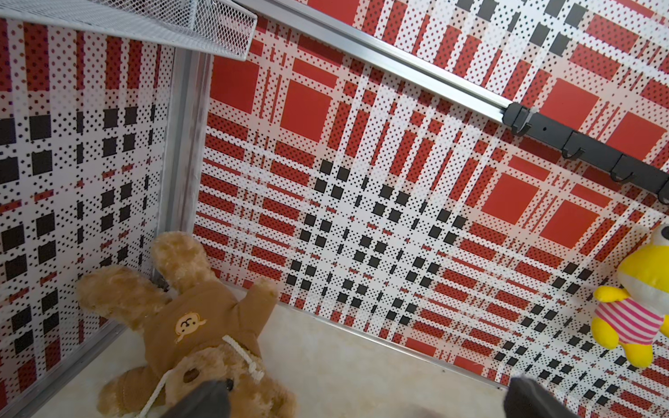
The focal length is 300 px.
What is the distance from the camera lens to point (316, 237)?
0.579 metres

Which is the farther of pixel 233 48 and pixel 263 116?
pixel 263 116

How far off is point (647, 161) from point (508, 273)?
26.5 centimetres

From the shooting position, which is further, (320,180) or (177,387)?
(320,180)

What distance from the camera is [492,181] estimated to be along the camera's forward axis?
0.482 metres

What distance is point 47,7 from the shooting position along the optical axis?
20.2 centimetres

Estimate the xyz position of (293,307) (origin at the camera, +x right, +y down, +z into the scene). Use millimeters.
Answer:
(-78, 185, 606)

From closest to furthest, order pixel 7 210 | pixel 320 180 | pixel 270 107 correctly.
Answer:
pixel 7 210 < pixel 270 107 < pixel 320 180

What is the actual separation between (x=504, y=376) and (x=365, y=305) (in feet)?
1.173

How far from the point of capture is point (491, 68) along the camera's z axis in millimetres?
415

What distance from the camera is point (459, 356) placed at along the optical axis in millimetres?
633

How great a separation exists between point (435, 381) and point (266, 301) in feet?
1.214

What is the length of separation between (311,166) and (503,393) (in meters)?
0.576

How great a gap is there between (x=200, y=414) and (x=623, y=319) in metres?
0.632

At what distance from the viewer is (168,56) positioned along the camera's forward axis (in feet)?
1.456

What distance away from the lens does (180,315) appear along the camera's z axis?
40.6 cm

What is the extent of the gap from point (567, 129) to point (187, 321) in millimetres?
561

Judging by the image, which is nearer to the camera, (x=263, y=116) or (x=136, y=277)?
(x=136, y=277)

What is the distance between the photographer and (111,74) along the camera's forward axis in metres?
0.370

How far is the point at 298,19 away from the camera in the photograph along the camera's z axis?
418mm

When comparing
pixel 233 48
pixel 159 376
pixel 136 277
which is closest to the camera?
pixel 159 376

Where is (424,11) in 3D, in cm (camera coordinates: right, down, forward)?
(12.3, -24.7, 40.5)

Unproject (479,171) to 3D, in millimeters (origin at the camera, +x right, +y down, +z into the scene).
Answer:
(239, -57, 478)
